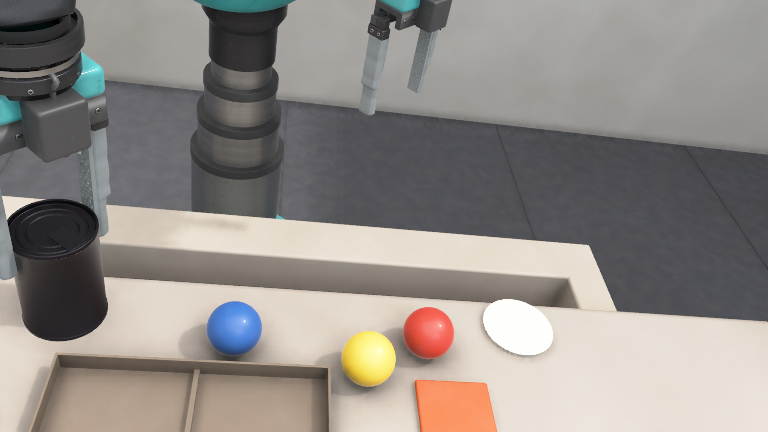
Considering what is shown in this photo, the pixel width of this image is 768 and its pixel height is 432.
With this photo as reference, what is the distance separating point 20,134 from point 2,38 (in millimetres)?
63

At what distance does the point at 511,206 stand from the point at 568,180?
0.309 m

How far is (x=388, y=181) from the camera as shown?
229.1 cm

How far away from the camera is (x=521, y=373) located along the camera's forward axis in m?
0.822

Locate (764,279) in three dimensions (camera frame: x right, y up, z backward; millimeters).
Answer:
(1230, -205, -2249)

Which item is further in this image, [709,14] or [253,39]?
[709,14]

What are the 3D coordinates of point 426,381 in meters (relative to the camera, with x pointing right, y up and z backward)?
(0.048, -0.186, -0.781)

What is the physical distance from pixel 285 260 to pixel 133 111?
158.6cm

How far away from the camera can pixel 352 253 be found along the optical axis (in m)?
0.998

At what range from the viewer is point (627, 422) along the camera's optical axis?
0.795m

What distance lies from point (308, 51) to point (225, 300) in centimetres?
174.3

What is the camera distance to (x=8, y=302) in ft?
2.526

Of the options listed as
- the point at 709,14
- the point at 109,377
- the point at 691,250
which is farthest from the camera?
the point at 709,14

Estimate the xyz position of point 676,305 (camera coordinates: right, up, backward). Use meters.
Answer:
(0.874, -0.268, -2.079)

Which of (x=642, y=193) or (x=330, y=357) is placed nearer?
(x=330, y=357)

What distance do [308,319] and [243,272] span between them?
19.8 cm

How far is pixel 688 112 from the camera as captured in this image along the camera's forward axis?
2718 millimetres

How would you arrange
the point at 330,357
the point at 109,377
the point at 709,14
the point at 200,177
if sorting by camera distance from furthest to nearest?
1. the point at 709,14
2. the point at 200,177
3. the point at 330,357
4. the point at 109,377

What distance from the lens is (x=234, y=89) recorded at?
107.6cm

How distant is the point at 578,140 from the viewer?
106.49 inches

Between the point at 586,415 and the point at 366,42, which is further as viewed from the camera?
the point at 366,42

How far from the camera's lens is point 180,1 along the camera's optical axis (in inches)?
89.79

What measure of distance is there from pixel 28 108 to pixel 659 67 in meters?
2.546
